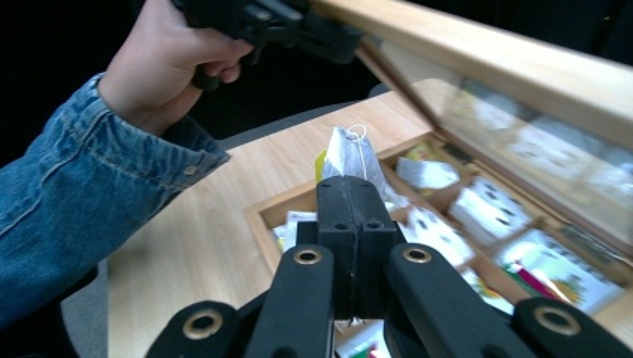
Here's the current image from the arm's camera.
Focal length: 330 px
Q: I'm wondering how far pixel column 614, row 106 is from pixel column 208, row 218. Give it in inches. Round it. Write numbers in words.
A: Fifteen inches
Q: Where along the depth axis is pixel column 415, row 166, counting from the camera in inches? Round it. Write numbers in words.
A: Fourteen inches
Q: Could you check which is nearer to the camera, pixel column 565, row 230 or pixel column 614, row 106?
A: Pixel column 614, row 106
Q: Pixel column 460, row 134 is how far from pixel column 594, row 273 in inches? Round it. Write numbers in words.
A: Six inches
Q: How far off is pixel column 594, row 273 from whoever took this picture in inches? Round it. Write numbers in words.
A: Nine inches
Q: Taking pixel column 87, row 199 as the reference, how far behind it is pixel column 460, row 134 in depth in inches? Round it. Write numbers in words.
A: Two inches
